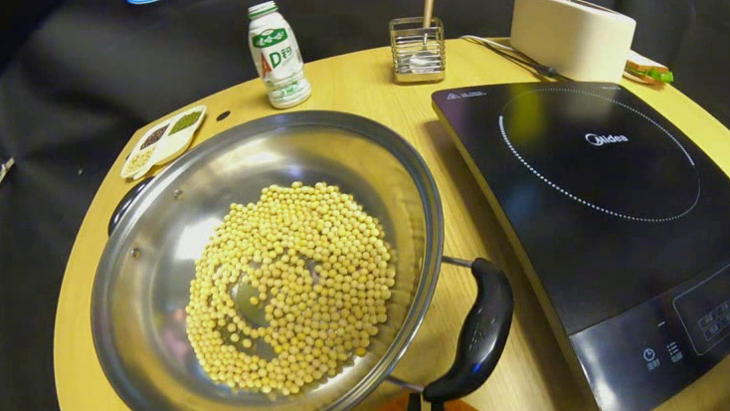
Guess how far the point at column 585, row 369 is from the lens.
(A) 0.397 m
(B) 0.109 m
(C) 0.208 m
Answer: B
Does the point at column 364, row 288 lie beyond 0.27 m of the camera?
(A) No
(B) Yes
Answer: A
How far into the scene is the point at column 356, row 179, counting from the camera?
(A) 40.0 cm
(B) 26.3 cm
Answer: B
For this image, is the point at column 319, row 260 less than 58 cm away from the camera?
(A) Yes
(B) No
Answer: A
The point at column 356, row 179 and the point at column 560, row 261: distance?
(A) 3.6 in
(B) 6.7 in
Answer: B
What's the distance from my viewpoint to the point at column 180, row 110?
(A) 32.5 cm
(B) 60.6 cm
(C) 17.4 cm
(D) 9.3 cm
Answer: B
